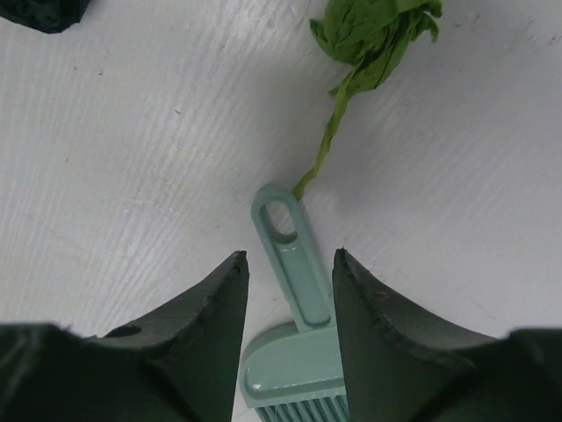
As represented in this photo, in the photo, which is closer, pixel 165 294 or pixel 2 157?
pixel 2 157

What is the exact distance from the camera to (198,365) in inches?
2.76

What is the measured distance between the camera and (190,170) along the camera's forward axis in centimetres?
16.3

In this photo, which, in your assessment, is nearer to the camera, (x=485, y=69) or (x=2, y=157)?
(x=485, y=69)

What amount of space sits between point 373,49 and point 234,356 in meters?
0.099

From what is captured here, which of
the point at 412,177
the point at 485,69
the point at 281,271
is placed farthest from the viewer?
the point at 281,271

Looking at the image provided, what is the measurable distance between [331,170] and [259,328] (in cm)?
9.9

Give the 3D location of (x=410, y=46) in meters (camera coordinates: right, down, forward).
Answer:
(0.046, -0.058, 0.133)

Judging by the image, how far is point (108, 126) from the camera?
0.511ft

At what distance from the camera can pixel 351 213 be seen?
0.167 m

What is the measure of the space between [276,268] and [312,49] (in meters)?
0.097

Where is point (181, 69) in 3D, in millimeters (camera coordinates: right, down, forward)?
(-37, -53, 143)

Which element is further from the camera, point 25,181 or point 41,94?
point 25,181

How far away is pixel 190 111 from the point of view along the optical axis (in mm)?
150

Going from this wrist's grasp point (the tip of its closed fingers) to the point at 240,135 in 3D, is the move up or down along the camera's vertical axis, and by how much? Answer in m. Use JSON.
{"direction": "up", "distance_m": 0.049}

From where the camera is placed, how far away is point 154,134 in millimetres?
156

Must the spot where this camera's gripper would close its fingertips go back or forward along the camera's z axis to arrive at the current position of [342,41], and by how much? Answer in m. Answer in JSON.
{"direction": "back", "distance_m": 0.036}

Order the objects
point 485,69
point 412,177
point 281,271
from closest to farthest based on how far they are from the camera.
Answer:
point 485,69 → point 412,177 → point 281,271

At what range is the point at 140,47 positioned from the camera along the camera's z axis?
0.459ft

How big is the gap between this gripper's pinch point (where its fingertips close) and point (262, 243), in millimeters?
29

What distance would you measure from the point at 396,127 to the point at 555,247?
96mm

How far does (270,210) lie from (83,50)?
95mm

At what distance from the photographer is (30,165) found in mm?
168

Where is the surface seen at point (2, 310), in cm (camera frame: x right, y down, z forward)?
(-15.5, 5.6, 21.4)

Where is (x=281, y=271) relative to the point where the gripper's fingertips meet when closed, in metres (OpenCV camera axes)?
(-0.003, 0.010, 0.032)

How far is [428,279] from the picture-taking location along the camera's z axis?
181 mm

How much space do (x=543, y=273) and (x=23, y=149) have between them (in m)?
0.242
